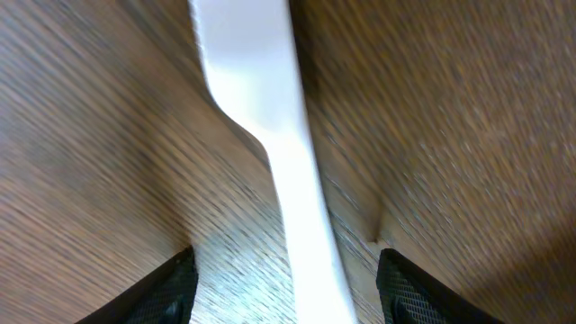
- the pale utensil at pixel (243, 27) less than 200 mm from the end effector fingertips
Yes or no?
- yes
